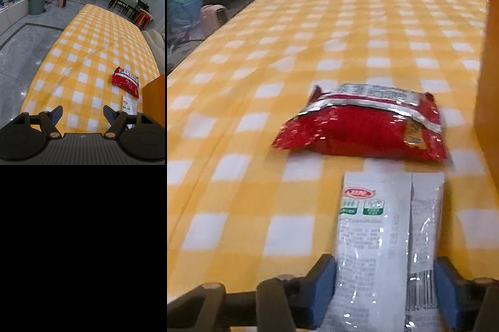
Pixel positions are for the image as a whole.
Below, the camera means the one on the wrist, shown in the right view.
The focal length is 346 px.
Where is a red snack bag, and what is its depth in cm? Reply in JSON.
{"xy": [364, 129], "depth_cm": 23.1}
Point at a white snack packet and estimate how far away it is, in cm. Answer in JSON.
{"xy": [387, 237], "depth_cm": 15.0}
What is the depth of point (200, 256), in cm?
17.6
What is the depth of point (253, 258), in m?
0.177
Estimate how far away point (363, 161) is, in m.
0.238
